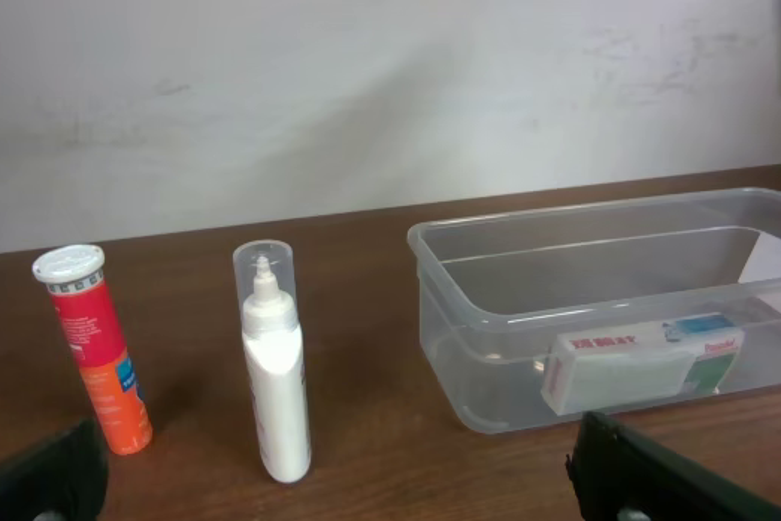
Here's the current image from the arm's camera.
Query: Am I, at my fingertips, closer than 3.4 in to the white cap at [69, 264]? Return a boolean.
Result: false
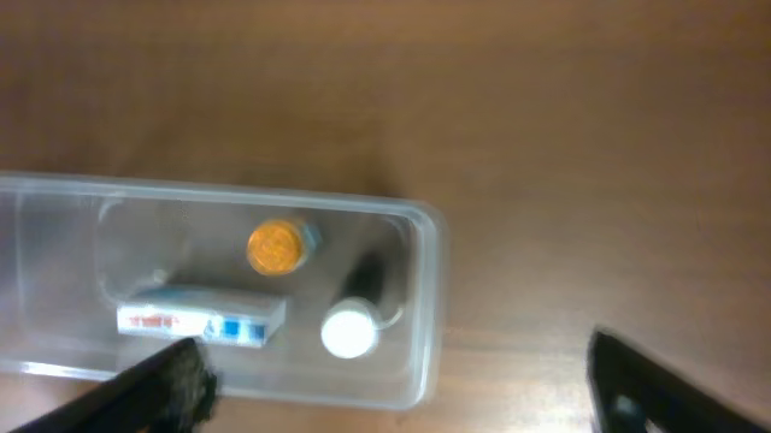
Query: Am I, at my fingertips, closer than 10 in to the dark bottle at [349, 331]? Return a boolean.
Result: true
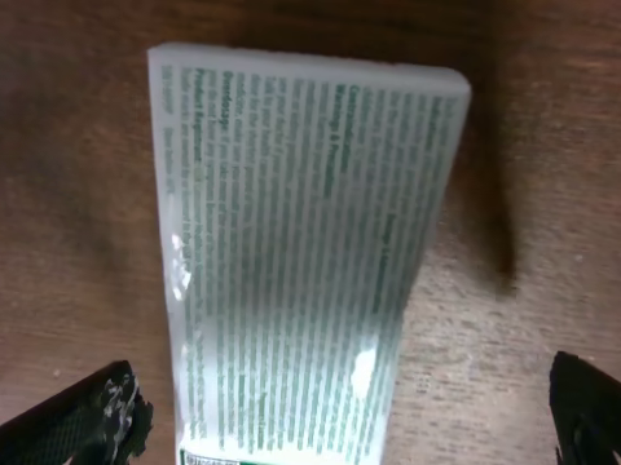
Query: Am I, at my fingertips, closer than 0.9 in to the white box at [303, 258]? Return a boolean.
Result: false
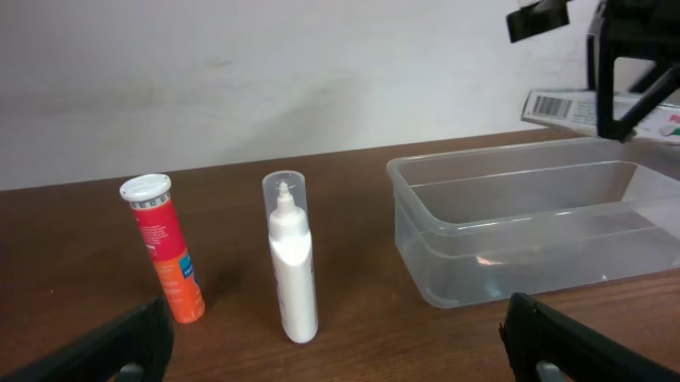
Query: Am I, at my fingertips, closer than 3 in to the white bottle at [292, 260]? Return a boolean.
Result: false
